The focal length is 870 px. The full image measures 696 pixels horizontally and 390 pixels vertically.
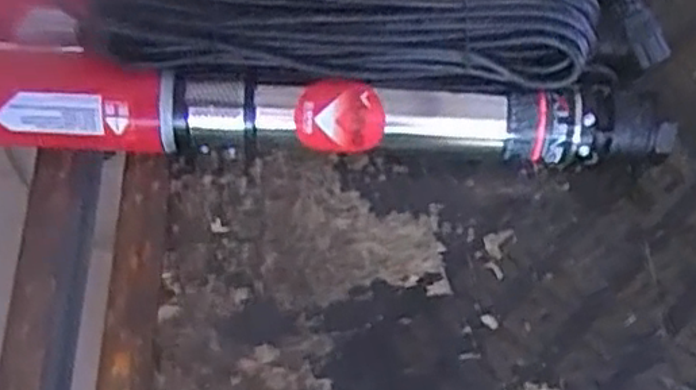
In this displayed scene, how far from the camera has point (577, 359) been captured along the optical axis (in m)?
0.591

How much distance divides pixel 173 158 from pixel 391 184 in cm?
16.2

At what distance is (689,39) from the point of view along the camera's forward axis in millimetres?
748

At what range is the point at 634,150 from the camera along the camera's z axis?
0.657 m

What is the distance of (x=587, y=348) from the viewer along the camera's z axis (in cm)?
59.7

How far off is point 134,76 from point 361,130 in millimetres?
160

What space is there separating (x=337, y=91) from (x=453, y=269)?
0.503ft

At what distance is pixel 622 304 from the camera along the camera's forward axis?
0.614 m

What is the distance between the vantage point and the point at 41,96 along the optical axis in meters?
0.582

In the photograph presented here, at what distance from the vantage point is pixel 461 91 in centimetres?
62.1

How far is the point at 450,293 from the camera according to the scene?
2.031ft

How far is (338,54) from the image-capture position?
1.982 feet

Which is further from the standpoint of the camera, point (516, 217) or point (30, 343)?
point (516, 217)

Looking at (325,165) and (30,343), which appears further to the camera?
(325,165)

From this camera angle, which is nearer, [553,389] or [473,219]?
[553,389]

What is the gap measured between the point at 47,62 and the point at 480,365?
35.9cm

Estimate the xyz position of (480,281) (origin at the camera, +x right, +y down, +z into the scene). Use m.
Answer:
(0.096, 0.062, 0.623)

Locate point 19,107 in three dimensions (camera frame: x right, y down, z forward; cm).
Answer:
(-21.9, -5.8, 58.3)

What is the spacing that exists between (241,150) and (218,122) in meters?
0.033

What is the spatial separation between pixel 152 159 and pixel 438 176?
213 mm

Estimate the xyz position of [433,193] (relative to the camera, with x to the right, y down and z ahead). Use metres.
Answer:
(0.064, -0.001, 0.650)
